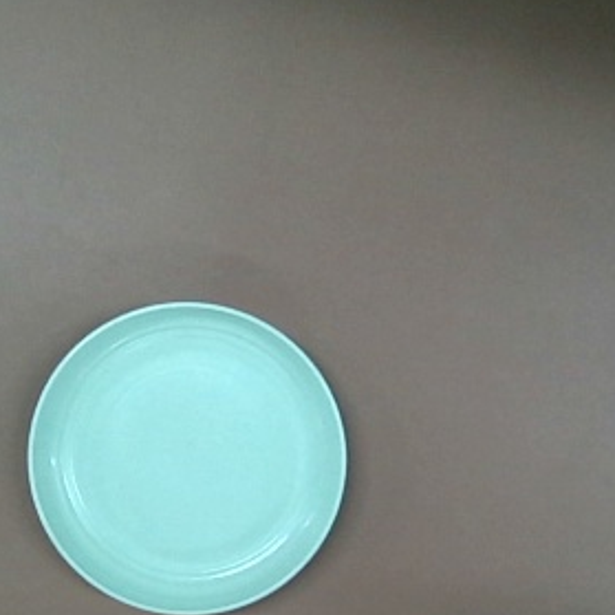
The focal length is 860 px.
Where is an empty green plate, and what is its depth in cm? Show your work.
Location: (188, 457)
Edge pixels: (27, 459), (347, 459)
Apparent span = 347 - 27 = 320 px
Actual span ~ 20.1 cm
Distance = focal length * actual span / apparent span = 860 * 20.1 / 320 = 54.0 cm
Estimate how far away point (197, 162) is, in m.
0.545
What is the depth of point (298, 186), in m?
0.549
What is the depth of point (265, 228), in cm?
55.0
